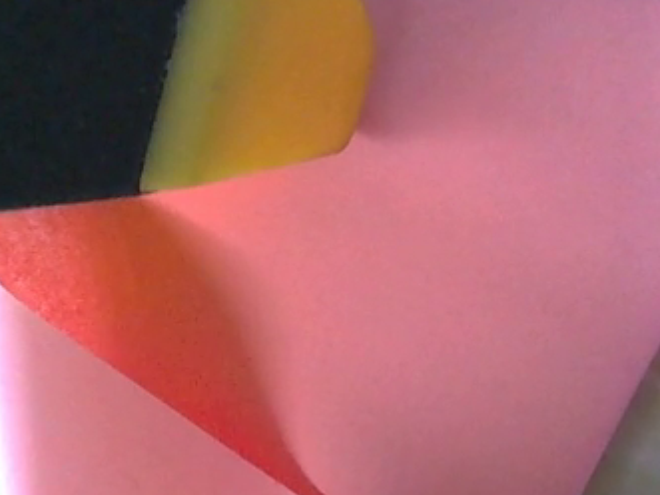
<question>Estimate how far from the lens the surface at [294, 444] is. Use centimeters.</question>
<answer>10.4 cm.</answer>
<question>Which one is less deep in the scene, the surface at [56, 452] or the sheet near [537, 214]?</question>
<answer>The sheet near [537, 214].</answer>
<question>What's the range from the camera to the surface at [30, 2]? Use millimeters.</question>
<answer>58 mm.</answer>
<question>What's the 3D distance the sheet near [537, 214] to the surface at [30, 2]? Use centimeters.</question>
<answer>6.1 cm.</answer>
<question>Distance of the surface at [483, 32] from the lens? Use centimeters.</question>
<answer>10.0 cm.</answer>
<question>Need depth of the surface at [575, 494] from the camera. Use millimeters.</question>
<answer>88 mm.</answer>
